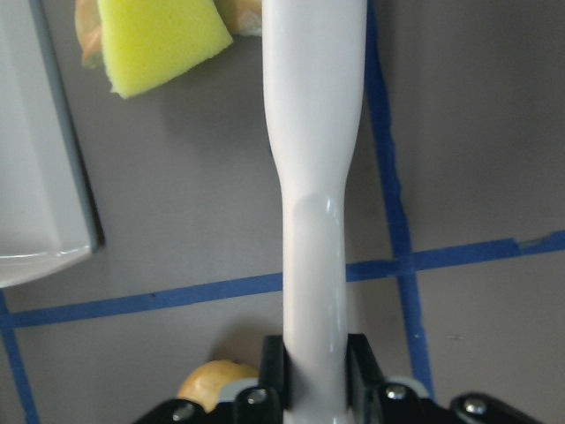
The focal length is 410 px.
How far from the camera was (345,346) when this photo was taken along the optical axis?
0.482ft

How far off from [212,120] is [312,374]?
5.29 inches

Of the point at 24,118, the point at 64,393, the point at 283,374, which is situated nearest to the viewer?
the point at 283,374

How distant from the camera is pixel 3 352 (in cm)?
25.3

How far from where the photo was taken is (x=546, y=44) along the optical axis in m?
0.186

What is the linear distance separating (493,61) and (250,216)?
13.9 centimetres

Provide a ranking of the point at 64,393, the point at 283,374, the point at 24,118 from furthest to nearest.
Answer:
the point at 64,393 > the point at 24,118 > the point at 283,374

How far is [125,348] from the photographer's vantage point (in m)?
0.241

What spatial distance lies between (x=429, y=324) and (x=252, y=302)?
9.4 centimetres

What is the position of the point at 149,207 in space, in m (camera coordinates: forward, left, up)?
(0.225, 0.073, 0.003)

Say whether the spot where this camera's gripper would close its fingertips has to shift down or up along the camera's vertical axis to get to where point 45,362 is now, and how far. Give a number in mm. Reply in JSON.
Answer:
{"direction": "down", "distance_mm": 34}

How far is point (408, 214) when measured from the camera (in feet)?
0.677

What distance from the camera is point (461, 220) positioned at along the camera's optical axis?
0.203 metres

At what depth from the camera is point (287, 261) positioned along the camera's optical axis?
0.151 metres

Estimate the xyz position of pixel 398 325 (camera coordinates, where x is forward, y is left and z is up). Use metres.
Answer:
(0.216, -0.061, -0.059)

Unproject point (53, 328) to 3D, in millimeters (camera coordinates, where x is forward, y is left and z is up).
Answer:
(246, 138, -69)

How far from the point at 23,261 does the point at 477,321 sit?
25.0 centimetres

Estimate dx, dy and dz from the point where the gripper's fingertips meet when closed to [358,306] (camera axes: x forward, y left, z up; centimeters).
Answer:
(5.7, -2.8, 0.9)

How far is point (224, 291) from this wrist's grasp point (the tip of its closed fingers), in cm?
8.1

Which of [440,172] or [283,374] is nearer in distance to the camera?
[283,374]

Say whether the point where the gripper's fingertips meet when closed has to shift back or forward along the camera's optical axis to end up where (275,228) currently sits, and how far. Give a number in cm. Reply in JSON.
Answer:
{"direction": "forward", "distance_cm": 5.6}

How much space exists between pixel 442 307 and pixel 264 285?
0.094m

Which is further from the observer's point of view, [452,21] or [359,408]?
[452,21]

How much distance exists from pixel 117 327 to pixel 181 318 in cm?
4.0

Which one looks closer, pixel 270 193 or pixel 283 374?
pixel 283 374

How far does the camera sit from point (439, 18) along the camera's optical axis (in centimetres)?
19.1

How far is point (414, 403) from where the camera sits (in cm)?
10.9
